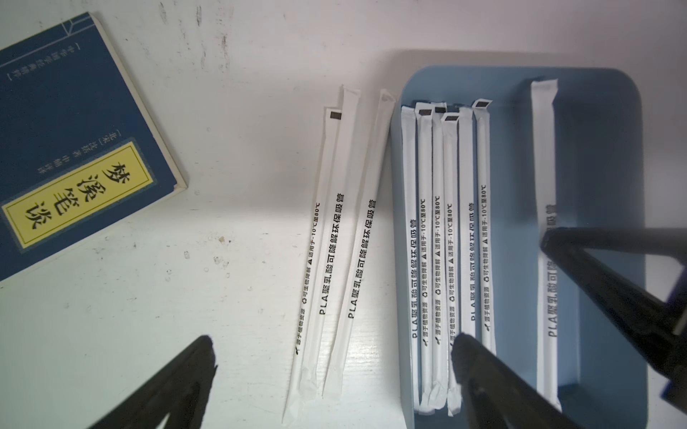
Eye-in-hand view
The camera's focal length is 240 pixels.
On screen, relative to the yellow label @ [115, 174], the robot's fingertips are lower.
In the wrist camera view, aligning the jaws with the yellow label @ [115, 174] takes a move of 0.16 m left and 0.03 m up.
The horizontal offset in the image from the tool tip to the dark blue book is 0.17 m left.
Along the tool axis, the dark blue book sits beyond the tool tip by 0.10 m.
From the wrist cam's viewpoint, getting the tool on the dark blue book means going up.
